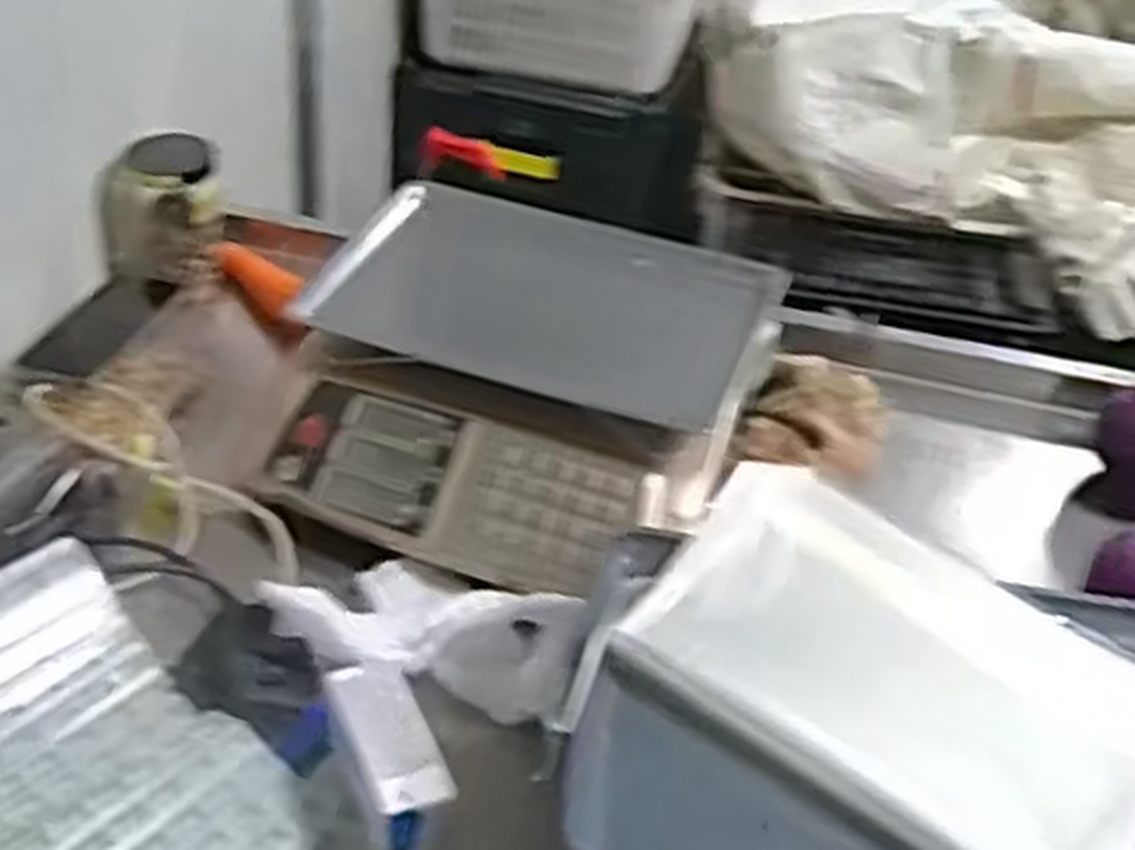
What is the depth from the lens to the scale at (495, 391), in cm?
105.4
